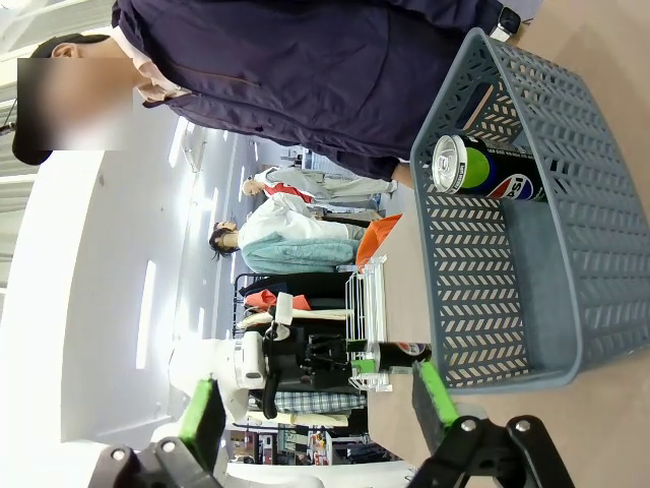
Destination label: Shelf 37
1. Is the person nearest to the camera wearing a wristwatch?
Yes, the person nearest to the camera is wearing a wristwatch.
2. distance camera the spot at (31, 342)
Use m. A rough figure will do.
1.63 meters
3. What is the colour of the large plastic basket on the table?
Grey
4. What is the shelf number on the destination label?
Shelf 37
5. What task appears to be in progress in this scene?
A robot appears to be moving drink cans into or out of a basket.
